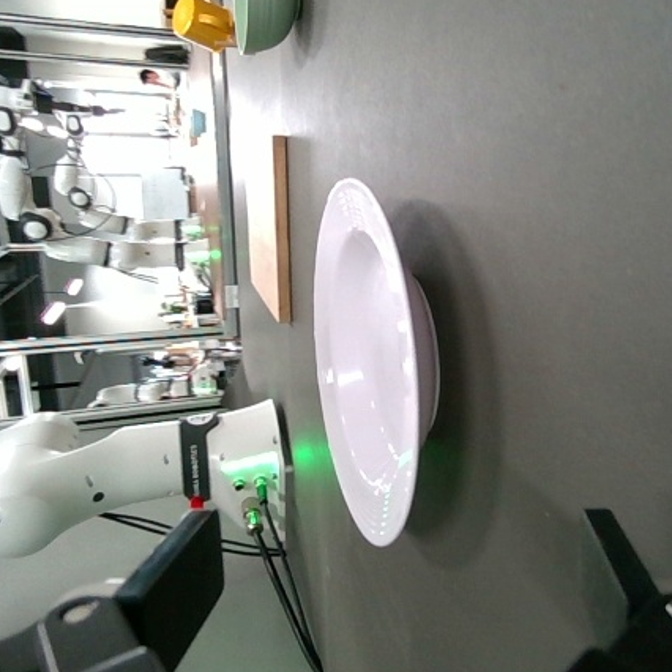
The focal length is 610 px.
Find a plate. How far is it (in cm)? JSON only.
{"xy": [374, 357], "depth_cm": 41.2}
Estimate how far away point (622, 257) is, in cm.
19.4
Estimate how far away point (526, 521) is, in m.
0.260
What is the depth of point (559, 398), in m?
0.232
